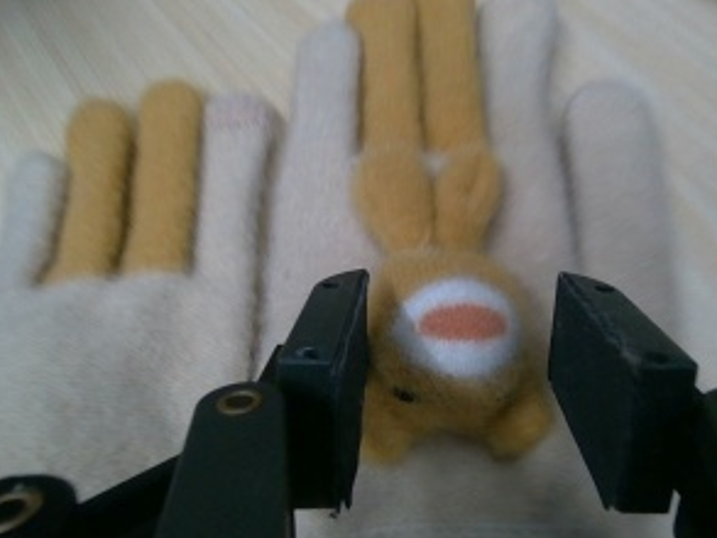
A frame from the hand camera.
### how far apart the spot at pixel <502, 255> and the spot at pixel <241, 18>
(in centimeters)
About 12.2 cm.

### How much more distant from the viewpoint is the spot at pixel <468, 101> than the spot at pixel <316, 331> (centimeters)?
The spot at pixel <468, 101> is farther by 7.0 cm.

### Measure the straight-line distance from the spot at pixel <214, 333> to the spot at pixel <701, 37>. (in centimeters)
They're about 16.1 cm apart.

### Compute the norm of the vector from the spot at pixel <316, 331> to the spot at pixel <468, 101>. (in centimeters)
I'd say 9.7 cm.

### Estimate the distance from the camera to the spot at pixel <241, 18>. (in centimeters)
It's about 18.4 cm away.

